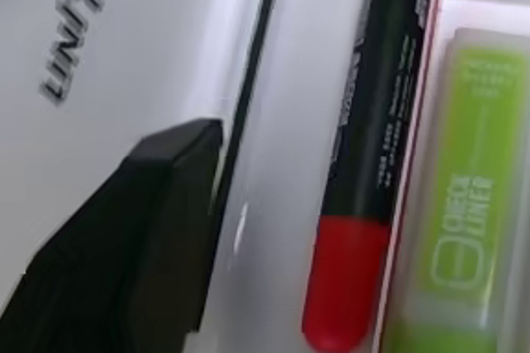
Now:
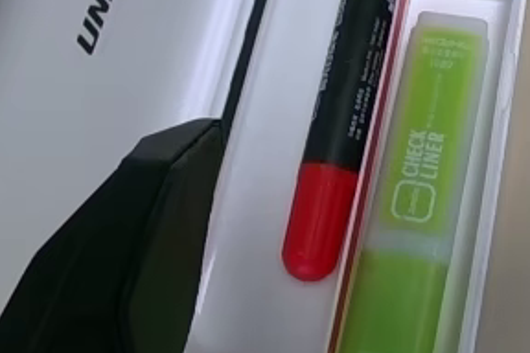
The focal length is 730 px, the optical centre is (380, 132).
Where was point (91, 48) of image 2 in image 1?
[59, 97]
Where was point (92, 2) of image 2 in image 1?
[58, 38]
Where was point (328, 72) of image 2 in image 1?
[349, 103]
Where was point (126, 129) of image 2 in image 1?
hidden
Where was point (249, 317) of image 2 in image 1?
out of view
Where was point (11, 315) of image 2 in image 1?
on the gripper
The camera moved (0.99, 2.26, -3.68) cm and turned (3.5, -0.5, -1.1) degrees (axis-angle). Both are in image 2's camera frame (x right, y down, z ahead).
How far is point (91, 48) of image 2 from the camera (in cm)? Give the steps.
In image 1: (59, 97)
Lens distortion: small
Without the rotation = (59, 97) rotated by (-3.5, 0.5, 1.1) degrees = (67, 136)
Parallax in y = 136 − 48 = 88 px
Pixels from centre = 136 − 132 = 4 px
Depth = (focal length × move down − pixels from centre × move ahead) / parallax = (730 × 2.26 − 4 × (-3.68)) / 88 = (1649.8 − (-14.72)) / 88 = 1664.52 / 88 = 18.9 cm
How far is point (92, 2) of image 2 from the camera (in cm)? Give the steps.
In image 1: (58, 38)
Lens distortion: small
Without the rotation = (58, 38) rotated by (-3.5, 0.5, 1.1) degrees = (69, 77)
Parallax in y = 77 − 2 = 75 px
Pixels from centre = 77 − 132 = -55 px
Depth = (focal length × move down − pixels from centre × move ahead) / parallax = (730 × 2.26 − (-55) × (-3.68)) / 75 = (1649.8 − 202.4) / 75 = 1447.4 / 75 = 19.3 cm
